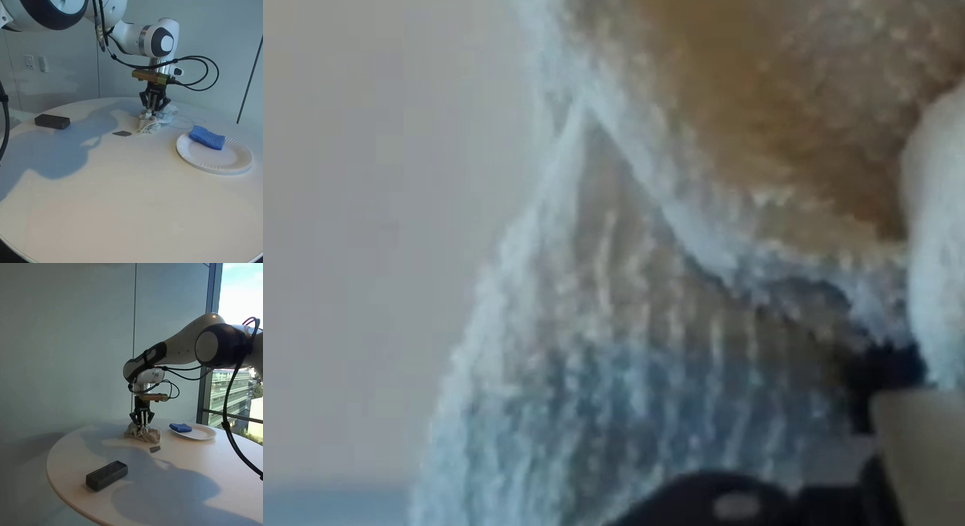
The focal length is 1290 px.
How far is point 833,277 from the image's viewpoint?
0.445 ft

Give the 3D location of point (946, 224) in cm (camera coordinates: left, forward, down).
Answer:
(-3.4, 13.0, -0.4)

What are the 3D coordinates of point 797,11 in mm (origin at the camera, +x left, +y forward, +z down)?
(-21, 144, -29)

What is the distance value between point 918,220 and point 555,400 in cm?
4.4

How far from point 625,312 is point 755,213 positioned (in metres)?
0.018

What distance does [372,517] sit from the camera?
0.209 metres

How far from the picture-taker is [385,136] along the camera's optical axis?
0.195 metres

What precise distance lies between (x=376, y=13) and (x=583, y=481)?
83 mm

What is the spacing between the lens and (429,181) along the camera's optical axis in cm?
19.6

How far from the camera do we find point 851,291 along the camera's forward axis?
0.446 feet

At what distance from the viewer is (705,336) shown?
5.45 inches

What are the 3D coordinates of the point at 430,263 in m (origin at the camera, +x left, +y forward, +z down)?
(0.027, 0.199, 0.000)

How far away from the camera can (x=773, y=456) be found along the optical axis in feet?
0.459

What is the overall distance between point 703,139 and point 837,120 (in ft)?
0.052

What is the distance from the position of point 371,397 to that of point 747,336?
0.279ft

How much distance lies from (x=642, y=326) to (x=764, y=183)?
0.020 meters

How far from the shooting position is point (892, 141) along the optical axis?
14.3 centimetres

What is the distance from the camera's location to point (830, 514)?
11.5 centimetres
